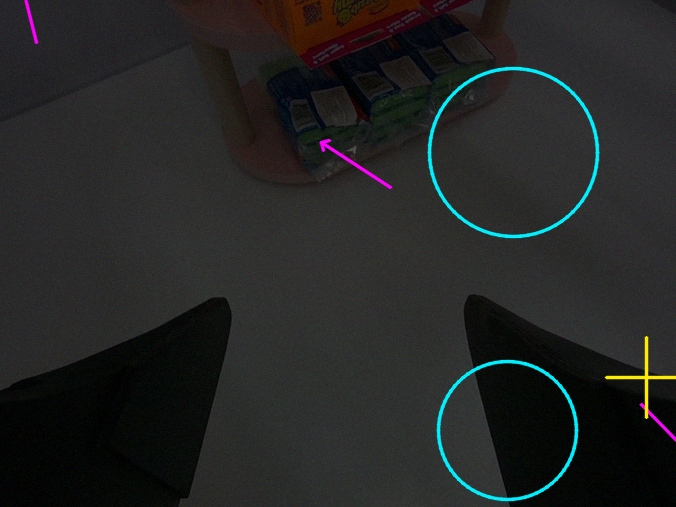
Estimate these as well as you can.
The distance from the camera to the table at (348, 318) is 16 in.
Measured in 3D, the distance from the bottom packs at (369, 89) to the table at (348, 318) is 9 in.
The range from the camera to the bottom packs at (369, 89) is 16 in.
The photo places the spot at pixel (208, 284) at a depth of 17 in.
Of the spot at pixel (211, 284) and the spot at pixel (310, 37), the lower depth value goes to the spot at pixel (310, 37).
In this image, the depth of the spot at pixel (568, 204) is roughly 18 in.
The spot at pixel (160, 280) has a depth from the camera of 17 in.
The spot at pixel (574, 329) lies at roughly 15 in from the camera.
